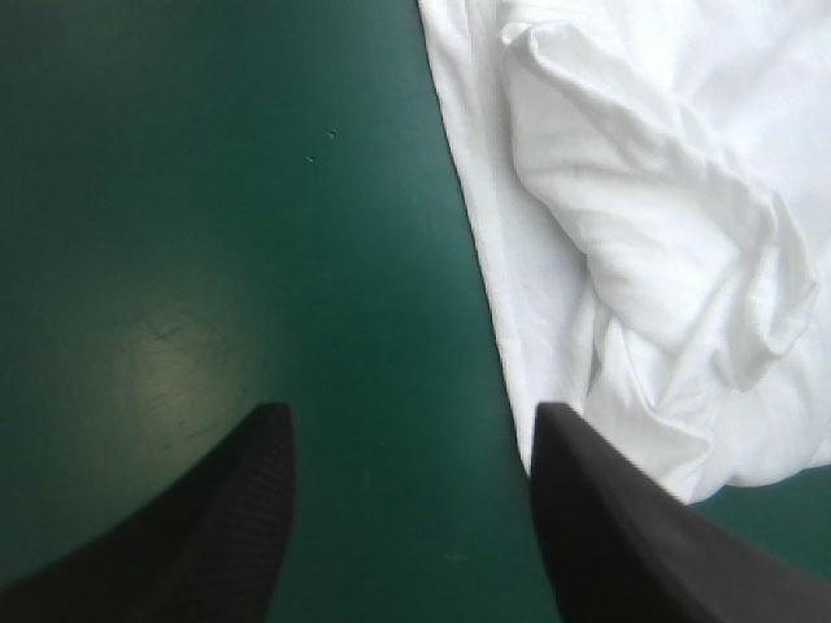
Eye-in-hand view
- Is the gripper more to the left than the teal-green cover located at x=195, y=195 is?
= No.
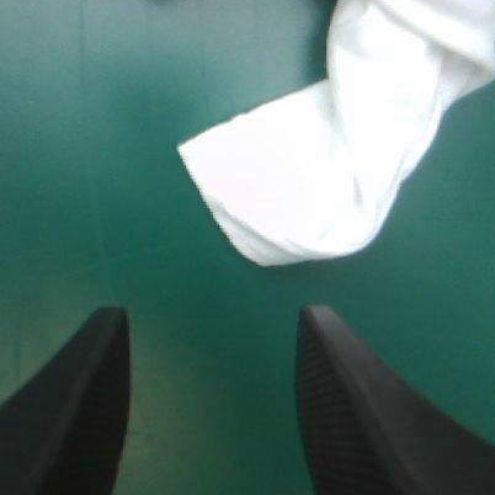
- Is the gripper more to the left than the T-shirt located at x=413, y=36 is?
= Yes.
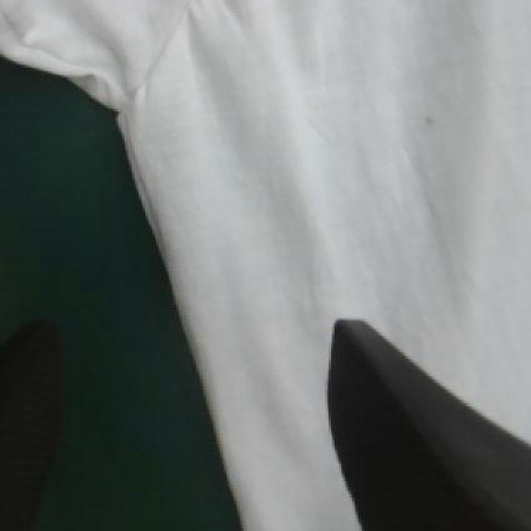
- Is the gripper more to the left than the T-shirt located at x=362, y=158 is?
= Yes.
